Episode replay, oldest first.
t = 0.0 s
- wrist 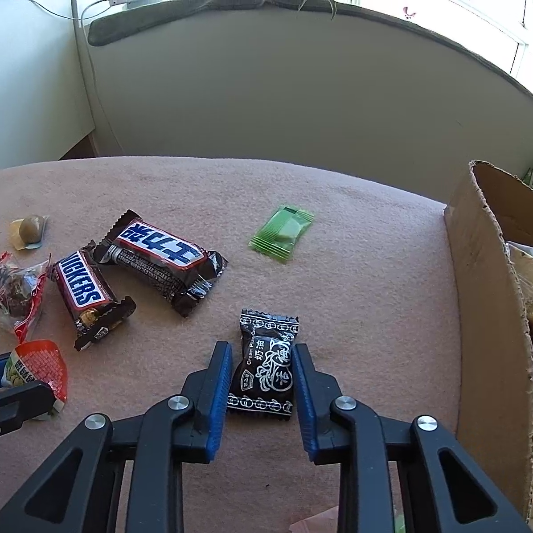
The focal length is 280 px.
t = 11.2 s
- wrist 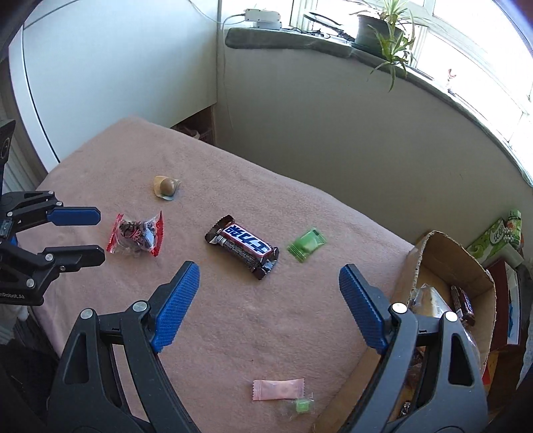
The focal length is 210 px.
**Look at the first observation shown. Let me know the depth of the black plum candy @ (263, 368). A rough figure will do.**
4 inches.

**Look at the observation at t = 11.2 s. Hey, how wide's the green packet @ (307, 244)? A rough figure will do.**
1 inch.

